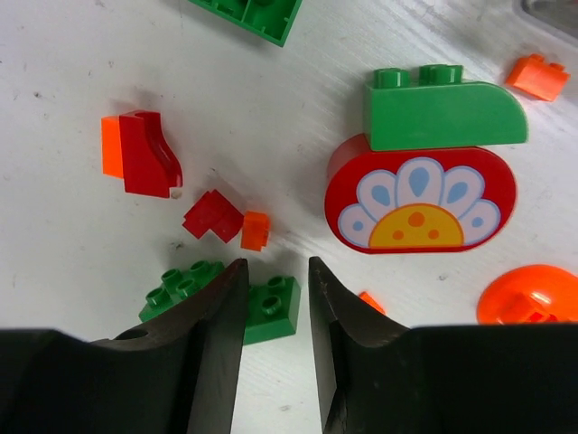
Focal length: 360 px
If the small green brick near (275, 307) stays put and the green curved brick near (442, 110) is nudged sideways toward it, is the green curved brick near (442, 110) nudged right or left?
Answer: Left
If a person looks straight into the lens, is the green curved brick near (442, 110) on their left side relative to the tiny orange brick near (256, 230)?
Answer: Yes
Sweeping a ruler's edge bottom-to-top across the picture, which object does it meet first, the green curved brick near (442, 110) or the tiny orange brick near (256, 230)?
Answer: The tiny orange brick
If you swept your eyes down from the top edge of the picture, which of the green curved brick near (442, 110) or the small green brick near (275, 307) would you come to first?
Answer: The green curved brick
